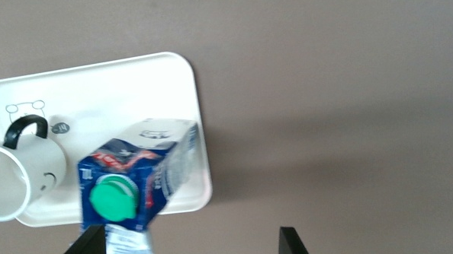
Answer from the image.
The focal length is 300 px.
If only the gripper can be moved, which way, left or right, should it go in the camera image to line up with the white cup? Left
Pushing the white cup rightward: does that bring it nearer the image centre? Yes
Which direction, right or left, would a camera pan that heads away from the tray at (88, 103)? Right
